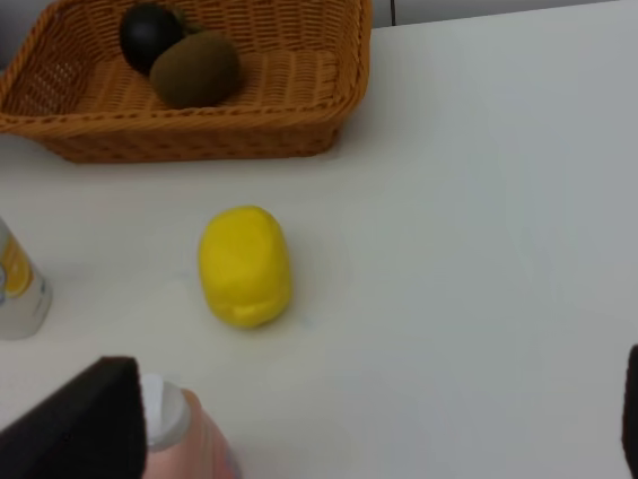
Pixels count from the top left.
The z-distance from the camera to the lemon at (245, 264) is 0.41 meters.
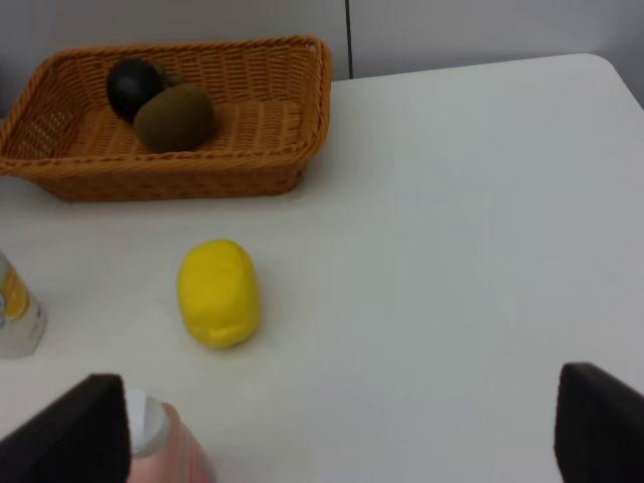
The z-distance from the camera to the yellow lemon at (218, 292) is 0.41 meters.
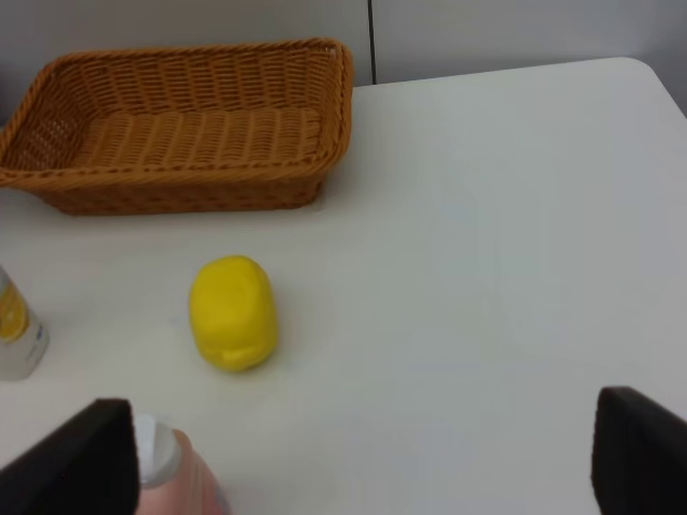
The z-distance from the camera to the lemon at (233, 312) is 0.41 meters.
